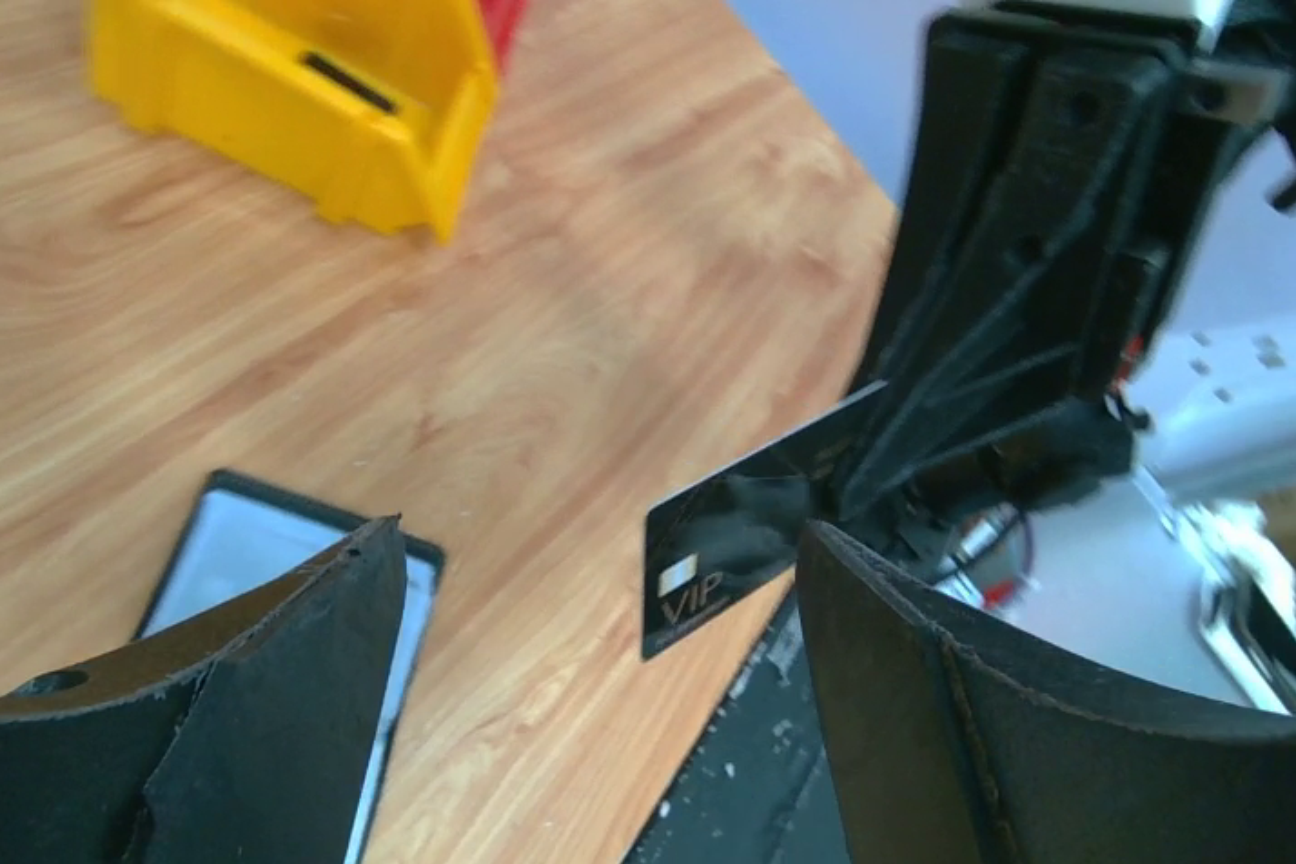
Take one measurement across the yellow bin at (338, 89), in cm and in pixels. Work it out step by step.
Real size ≈ 17.1 cm
Opposite edges: (126, 120), (487, 120)
Apparent size = 487 - 126 = 361 px
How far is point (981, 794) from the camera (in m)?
0.08
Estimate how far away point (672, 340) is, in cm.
48.7
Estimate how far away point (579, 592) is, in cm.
38.7
